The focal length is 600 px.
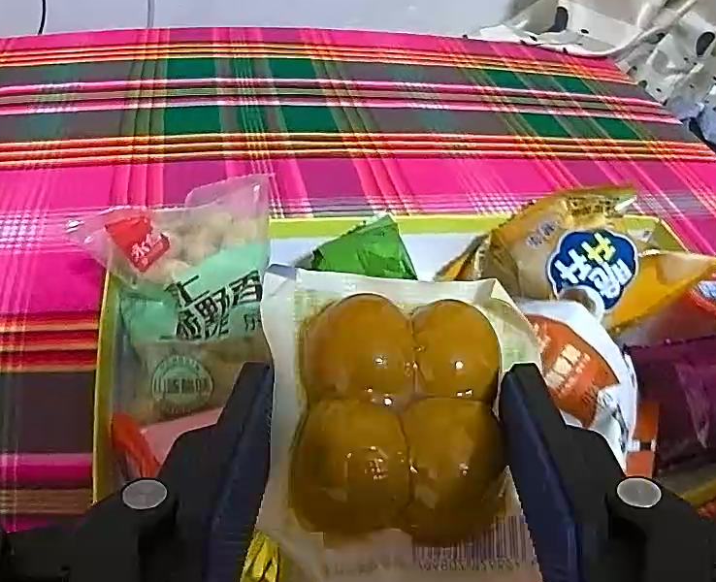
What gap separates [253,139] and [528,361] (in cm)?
26.8

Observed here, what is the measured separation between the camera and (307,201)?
12.53 inches

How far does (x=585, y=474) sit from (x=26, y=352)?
0.218 m

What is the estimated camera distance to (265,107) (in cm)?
38.3

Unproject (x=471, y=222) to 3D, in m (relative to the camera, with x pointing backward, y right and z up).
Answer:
(-0.273, 0.053, 0.032)

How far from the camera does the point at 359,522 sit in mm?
106

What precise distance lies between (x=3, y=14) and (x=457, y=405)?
709 millimetres

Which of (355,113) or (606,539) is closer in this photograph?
(606,539)

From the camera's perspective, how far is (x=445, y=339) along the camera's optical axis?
0.396ft

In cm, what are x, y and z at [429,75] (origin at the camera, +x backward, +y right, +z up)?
(-46.1, 5.8, 17.5)

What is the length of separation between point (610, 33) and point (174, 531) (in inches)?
25.53

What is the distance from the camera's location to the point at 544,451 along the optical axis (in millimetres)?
90

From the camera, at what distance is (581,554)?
7.0cm

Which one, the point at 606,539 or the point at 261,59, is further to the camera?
the point at 261,59

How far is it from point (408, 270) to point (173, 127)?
0.200 metres

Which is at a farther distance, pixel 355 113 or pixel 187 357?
pixel 355 113

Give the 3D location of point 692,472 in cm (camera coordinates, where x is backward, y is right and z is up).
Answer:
(-20.3, 13.1, -7.6)

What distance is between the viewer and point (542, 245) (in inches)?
9.17

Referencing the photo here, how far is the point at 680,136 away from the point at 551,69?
5.53 inches

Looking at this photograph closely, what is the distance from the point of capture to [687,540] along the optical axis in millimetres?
66

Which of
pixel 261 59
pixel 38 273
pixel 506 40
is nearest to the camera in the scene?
pixel 38 273

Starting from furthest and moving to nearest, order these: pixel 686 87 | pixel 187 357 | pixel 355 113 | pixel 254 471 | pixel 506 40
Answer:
pixel 686 87 > pixel 506 40 > pixel 355 113 > pixel 187 357 > pixel 254 471

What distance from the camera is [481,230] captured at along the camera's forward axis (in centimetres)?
27.6
